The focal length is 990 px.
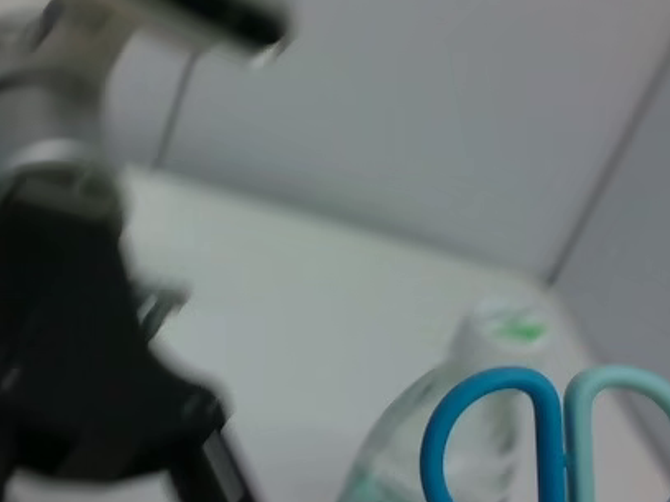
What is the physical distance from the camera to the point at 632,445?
69.7 cm

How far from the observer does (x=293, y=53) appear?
760 mm

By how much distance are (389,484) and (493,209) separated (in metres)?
0.500

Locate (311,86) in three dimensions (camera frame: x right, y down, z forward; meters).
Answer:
(-0.018, -0.128, 0.774)

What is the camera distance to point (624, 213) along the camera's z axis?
76.8 centimetres

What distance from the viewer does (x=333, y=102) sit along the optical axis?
78.2 cm

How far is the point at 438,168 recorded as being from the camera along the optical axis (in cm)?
81.6

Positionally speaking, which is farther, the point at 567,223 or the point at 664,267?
the point at 567,223

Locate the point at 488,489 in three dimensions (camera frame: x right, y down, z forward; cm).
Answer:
(5.7, 8.8, 37.1)

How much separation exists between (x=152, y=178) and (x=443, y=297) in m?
0.255

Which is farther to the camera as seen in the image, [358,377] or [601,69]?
[601,69]

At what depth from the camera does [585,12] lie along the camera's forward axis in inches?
30.22

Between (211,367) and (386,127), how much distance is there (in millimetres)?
277

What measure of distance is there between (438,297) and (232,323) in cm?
21.4

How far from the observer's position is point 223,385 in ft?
1.959

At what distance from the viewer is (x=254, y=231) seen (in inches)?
31.64

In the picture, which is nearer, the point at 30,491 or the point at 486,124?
the point at 30,491

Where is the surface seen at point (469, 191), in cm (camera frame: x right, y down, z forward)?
(11.2, -4.9, 82.7)

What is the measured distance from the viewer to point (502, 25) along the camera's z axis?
0.766m

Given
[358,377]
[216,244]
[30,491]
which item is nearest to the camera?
[30,491]

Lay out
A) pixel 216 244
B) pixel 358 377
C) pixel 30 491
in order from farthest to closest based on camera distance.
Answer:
pixel 216 244
pixel 358 377
pixel 30 491

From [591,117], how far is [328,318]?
278 millimetres

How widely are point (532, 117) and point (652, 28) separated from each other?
111mm
